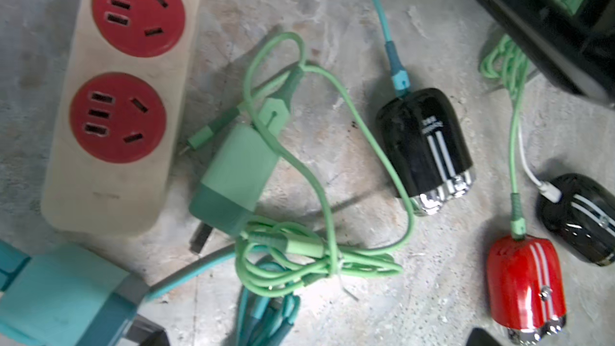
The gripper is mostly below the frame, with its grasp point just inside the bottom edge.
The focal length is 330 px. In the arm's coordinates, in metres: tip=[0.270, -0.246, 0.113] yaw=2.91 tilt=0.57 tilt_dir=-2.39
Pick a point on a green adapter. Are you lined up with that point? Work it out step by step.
Green adapter: at (232, 184)
Going straight down, the gripper lands at: (262, 252)
Gap right in the image: about -0.018 m
Gap up in the image: about 0.037 m
Image right, in the arm's axes = (cos(yaw), sin(yaw)) = (cos(2.91), sin(2.91)) = (-0.973, 0.230)
Image up, in the arm's axes = (-sin(yaw), cos(yaw)) = (-0.230, -0.973)
Move = gap right * image right + gap up * image up = -0.018 * (-0.973, 0.230) + 0.037 * (-0.230, -0.973) = (0.009, -0.040) m
New position = tip + move = (0.270, -0.246) + (0.009, -0.040) = (0.279, -0.286) m
Length of the move = sqrt(0.009^2 + (-0.040)^2) = 0.041 m
Lined up (within 0.02 m)? 0.041 >= 0.02, so no
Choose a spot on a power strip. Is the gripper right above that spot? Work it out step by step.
Power strip: at (135, 35)
Going straight down, the gripper lands at: (262, 252)
Gap right in the image: about -0.060 m
Gap up in the image: about 0.101 m
Image right, in the arm's axes = (cos(yaw), sin(yaw)) = (cos(2.91), sin(2.91)) = (-0.973, 0.230)
Image up, in the arm's axes = (-sin(yaw), cos(yaw)) = (-0.230, -0.973)
Move = gap right * image right + gap up * image up = -0.060 * (-0.973, 0.230) + 0.101 * (-0.230, -0.973) = (0.035, -0.112) m
New position = tip + move = (0.270, -0.246) + (0.035, -0.112) = (0.305, -0.358) m
Length of the move = sqrt(0.035^2 + (-0.112)^2) = 0.117 m
Lined up (within 0.02 m)? 0.117 >= 0.02, so no
